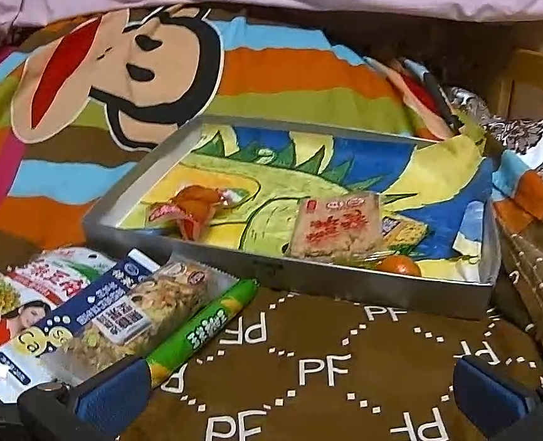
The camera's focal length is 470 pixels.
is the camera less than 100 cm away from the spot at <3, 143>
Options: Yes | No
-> Yes
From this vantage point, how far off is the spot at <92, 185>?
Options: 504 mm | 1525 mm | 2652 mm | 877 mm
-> 504 mm
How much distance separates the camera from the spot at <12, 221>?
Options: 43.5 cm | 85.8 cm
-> 43.5 cm
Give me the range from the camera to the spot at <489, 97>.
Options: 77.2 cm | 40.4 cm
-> 77.2 cm
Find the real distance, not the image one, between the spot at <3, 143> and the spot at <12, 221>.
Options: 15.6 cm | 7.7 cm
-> 15.6 cm
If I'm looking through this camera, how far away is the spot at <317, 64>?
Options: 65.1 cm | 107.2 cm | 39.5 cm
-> 65.1 cm
